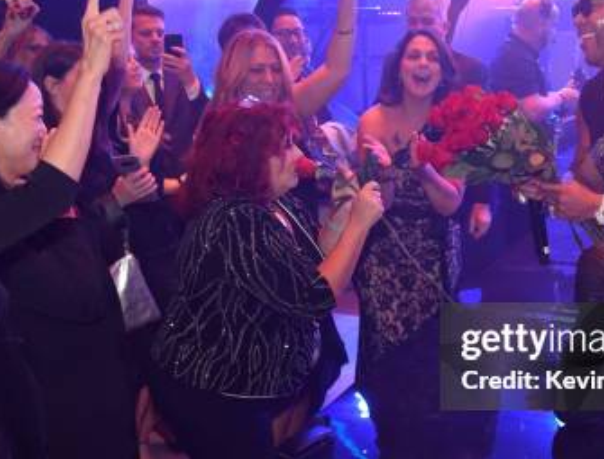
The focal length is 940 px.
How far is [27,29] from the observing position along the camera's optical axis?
168 inches

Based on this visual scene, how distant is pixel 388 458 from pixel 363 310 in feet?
2.81

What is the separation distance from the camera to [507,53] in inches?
270

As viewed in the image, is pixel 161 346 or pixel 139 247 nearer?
pixel 161 346

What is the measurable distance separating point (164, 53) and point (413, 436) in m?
2.48

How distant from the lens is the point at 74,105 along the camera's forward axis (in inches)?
95.5

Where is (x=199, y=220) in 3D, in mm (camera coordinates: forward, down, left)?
(3313, -32, 360)

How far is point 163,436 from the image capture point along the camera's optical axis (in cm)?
485

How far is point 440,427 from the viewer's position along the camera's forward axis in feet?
13.6

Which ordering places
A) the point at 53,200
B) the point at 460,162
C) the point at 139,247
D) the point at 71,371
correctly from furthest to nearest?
1. the point at 139,247
2. the point at 460,162
3. the point at 71,371
4. the point at 53,200

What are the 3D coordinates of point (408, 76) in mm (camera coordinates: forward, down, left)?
(4729, -778, -540)

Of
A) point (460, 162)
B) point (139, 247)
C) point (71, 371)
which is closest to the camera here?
point (71, 371)

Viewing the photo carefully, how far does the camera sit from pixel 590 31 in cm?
368

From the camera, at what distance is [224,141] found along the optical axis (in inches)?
133

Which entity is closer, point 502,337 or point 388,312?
point 388,312

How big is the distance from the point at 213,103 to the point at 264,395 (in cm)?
177

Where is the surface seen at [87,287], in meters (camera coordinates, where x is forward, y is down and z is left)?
(2.98, 0.18, 0.67)

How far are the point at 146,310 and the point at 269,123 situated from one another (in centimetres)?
87

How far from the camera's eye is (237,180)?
330 centimetres

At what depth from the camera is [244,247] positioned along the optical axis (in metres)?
3.22

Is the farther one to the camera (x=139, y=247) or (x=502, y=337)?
(x=502, y=337)

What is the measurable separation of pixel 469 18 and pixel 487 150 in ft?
34.6

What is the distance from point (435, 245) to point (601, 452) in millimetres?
1212
